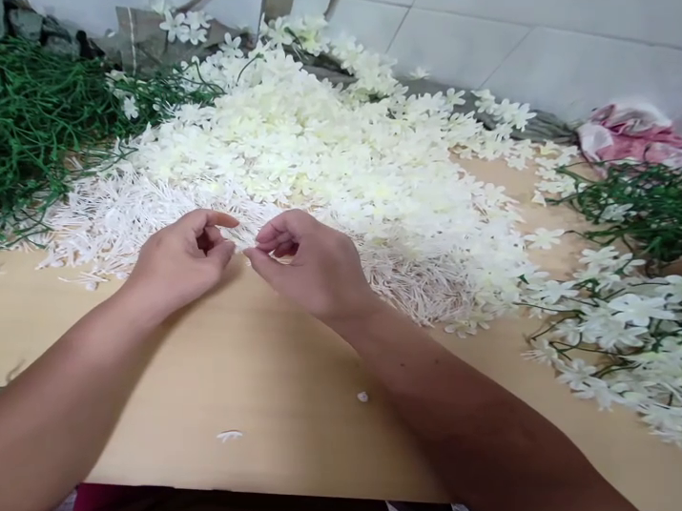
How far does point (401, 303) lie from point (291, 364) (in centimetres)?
13.5

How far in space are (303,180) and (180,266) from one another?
21.9cm

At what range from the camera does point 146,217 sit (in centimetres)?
26.2

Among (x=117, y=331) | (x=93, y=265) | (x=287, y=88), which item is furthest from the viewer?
(x=287, y=88)

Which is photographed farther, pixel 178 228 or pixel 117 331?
pixel 178 228

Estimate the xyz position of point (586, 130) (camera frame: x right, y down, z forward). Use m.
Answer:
(0.333, -0.228, 0.594)

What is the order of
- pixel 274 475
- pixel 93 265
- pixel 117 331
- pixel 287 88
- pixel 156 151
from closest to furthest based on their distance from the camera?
1. pixel 117 331
2. pixel 274 475
3. pixel 93 265
4. pixel 156 151
5. pixel 287 88

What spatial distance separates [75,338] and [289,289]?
0.144 m

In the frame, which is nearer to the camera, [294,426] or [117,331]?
[117,331]

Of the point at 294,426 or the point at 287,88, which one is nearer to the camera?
the point at 294,426

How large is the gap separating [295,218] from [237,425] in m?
0.208

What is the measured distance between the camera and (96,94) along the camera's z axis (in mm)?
310

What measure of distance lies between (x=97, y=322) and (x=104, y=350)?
24 mm

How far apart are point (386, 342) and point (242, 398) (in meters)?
0.125

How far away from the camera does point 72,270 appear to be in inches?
8.49

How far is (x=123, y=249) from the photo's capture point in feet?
0.784

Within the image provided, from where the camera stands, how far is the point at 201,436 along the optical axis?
7.12 inches

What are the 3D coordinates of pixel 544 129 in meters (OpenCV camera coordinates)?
(0.274, -0.232, 0.576)

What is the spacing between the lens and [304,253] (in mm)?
203

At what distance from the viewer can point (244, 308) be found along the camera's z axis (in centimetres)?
25.7

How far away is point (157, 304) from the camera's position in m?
0.170

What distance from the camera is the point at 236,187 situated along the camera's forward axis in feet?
1.004

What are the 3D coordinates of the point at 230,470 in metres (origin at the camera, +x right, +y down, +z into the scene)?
(-0.073, 0.201, 0.176)
